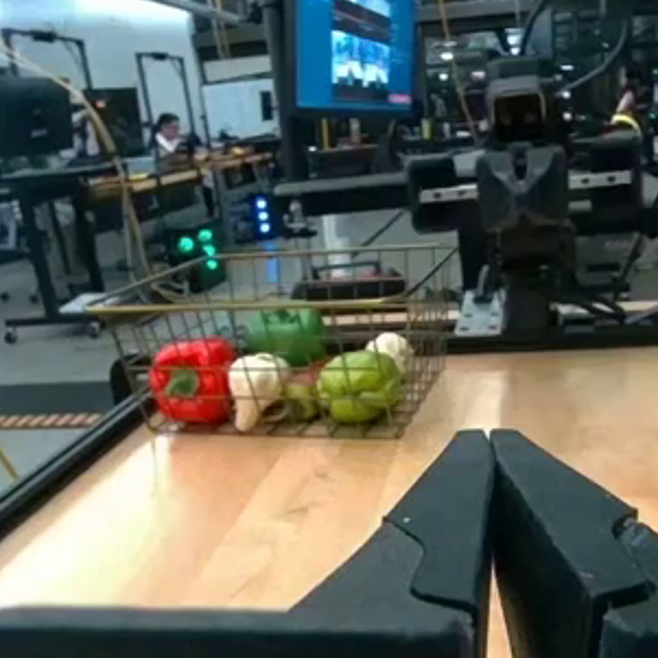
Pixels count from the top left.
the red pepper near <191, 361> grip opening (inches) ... 2.7
